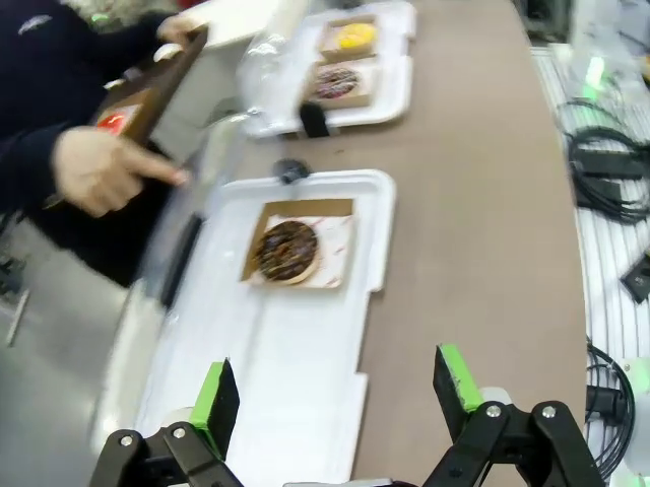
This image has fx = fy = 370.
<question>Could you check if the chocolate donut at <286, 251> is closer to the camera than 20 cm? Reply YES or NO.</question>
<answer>NO.</answer>
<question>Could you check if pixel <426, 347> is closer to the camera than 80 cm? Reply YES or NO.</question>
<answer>YES.</answer>
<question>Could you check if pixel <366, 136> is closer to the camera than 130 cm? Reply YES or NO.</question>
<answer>YES.</answer>
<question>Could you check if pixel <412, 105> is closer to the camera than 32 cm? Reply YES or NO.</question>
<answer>NO.</answer>
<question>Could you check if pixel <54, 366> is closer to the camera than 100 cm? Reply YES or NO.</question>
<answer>NO.</answer>
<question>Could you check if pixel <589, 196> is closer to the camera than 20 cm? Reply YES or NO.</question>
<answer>NO.</answer>
